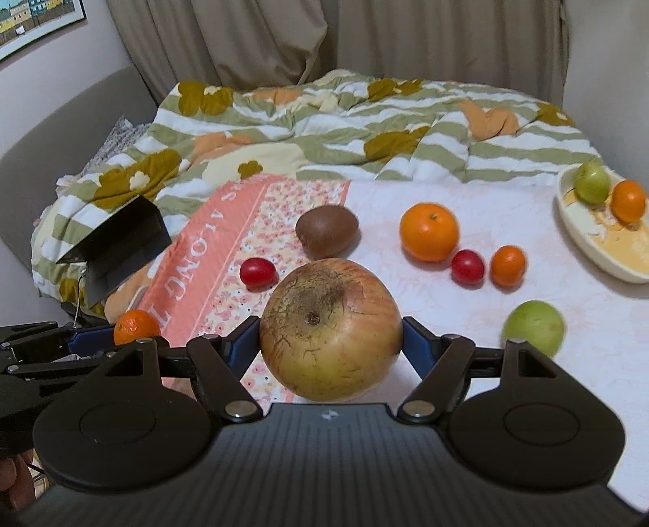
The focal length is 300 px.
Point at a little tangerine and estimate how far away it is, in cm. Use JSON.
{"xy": [508, 266], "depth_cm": 22.9}
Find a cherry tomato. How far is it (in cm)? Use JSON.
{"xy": [467, 266], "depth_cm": 24.5}
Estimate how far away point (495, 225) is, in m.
0.298
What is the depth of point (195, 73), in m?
1.253
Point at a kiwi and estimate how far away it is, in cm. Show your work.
Position in the image: (327, 231)
Opposite edges: (296, 234), (360, 228)
Span in pixels = sqrt((360 - 296)^2 + (234 - 228)^2) = 64 px
True span: about 6.3 cm
Depth = focal length * true span / span in pixels = 300 * 6.3 / 64 = 29.5 cm
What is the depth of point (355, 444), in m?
0.047
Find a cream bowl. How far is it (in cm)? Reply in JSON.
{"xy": [584, 239], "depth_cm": 22.3}
